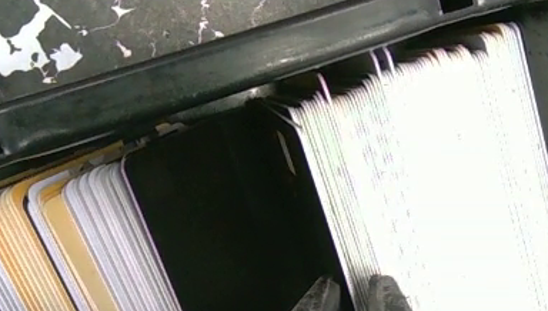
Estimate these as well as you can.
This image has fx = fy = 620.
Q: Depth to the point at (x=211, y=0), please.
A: 7.5 in.
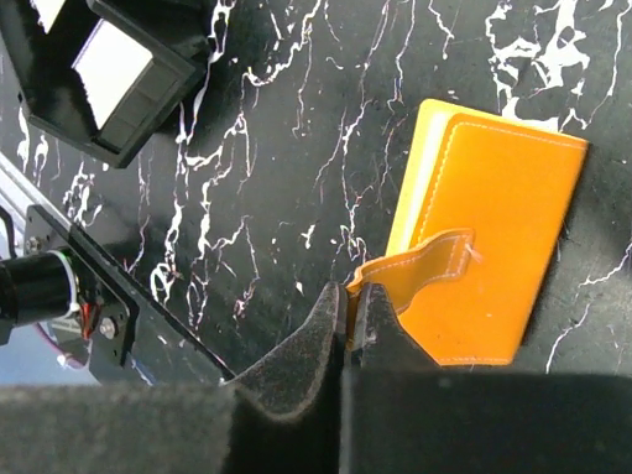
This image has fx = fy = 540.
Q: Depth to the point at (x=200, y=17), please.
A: 14.6 in.
